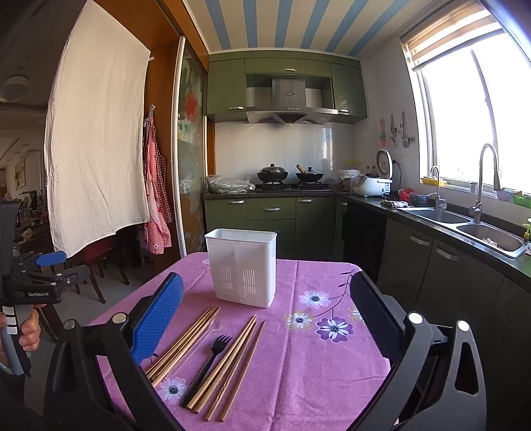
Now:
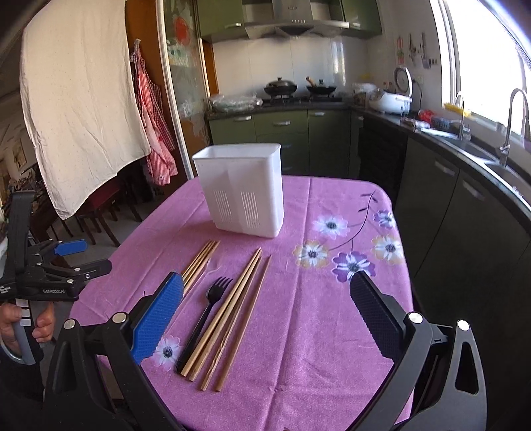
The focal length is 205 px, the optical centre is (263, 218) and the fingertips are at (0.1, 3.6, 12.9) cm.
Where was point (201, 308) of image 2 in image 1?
[205, 358]
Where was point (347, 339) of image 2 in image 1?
[331, 379]
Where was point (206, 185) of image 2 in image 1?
[214, 260]
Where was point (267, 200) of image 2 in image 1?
[264, 277]
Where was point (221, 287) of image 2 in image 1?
[223, 342]
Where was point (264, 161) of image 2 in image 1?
[264, 246]
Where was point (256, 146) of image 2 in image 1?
[256, 232]
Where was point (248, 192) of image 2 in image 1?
[249, 269]
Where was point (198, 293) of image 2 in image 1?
[202, 347]
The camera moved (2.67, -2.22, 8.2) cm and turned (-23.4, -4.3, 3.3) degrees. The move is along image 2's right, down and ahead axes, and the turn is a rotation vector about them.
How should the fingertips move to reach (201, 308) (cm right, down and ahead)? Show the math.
Match in image 1: (205, 358)
Lens distortion: too large to triangulate
Depth ≈ 26.7 cm
Right of the camera ≈ -9.0 cm
Down from the camera ≈ 13.0 cm
From the fingertips = (right, down, depth) − fingertips = (-9.0, 13.0, 26.7) − (0.1, 3.6, 12.9) = (-9.1, 9.4, 13.8) cm
Between the fingers? no
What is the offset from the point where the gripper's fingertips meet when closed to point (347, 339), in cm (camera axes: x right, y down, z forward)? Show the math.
Match in image 1: (331, 379)
Lens distortion: too large to triangulate
Depth ≈ 20.5 cm
Right of the camera ≈ 10.3 cm
Down from the camera ≈ 14.9 cm
From the fingertips = (right, down, depth) − fingertips = (10.3, 14.9, 20.5) − (0.1, 3.6, 12.9) = (10.2, 11.3, 7.6) cm
Between the fingers? no
